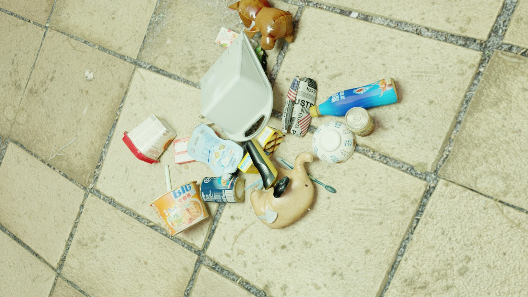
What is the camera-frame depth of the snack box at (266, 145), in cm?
103.6
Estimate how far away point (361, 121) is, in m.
0.894
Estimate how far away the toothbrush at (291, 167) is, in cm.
101.8
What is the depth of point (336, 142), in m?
0.944
